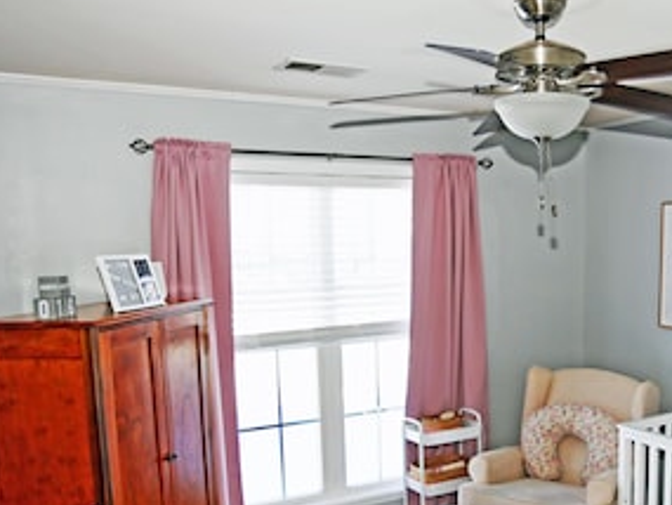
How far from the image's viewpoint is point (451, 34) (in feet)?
8.25

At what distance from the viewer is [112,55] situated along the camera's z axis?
9.88 feet

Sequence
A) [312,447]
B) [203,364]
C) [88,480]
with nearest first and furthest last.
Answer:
[88,480] → [203,364] → [312,447]

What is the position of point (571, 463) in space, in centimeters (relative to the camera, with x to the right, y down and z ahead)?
(126, 113, 373)

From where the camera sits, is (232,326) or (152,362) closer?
(152,362)

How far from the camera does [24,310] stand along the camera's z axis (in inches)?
134

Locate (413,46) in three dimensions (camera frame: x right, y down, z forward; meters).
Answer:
(0.29, -0.71, 2.67)

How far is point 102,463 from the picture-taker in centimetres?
261

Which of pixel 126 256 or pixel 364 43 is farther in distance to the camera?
pixel 126 256

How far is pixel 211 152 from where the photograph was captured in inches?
142

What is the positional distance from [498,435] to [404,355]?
82 cm

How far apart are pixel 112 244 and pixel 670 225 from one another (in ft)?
9.20

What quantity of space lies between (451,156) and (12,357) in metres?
2.37

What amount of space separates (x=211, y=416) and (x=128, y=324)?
73 centimetres

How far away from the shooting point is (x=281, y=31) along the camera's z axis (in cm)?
258

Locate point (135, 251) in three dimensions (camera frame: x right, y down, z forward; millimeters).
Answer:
(-857, 13, 3551)

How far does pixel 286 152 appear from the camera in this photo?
12.4 feet

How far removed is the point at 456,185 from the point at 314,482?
5.82 feet

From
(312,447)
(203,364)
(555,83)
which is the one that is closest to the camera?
(555,83)

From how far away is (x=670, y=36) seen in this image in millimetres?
2405

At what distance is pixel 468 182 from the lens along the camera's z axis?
410 cm

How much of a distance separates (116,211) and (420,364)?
5.44 feet

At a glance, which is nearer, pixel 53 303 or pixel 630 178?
pixel 53 303
